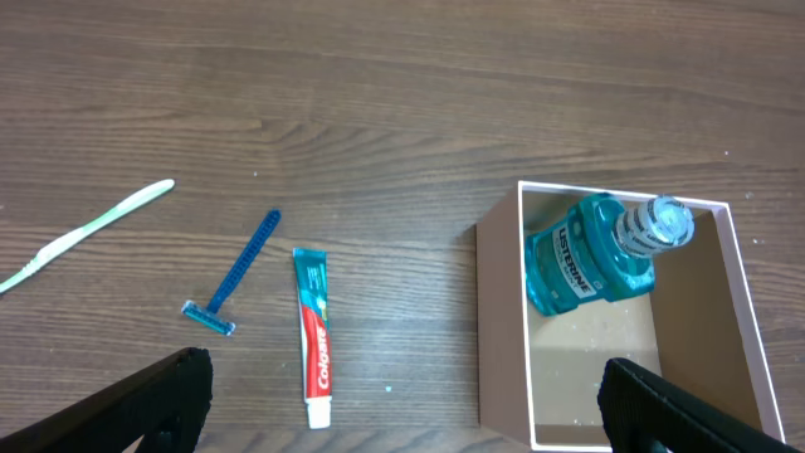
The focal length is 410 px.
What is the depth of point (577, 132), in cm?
46.4
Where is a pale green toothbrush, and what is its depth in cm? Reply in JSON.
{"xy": [146, 194], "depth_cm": 36.3}
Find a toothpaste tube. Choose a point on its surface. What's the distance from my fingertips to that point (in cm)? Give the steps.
Where the fingertips would meet: at (399, 372), depth ≈ 9.5 cm
Toothpaste tube: at (308, 258), depth ≈ 35.6 cm
Ahead = object depth - fingertip depth = 35.6 - 9.5 = 26.1 cm
Right of the fingertips ≈ -8.2 cm
Down from the fingertips ≈ -0.7 cm
Total distance = sqrt(ahead^2 + right^2 + down^2) = sqrt(26.1^2 + (-8.2)^2 + (-0.7)^2) = 27.4 cm
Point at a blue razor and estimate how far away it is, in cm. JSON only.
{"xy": [205, 315], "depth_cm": 33.5}
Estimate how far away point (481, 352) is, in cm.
36.3
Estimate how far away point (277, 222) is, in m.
0.374
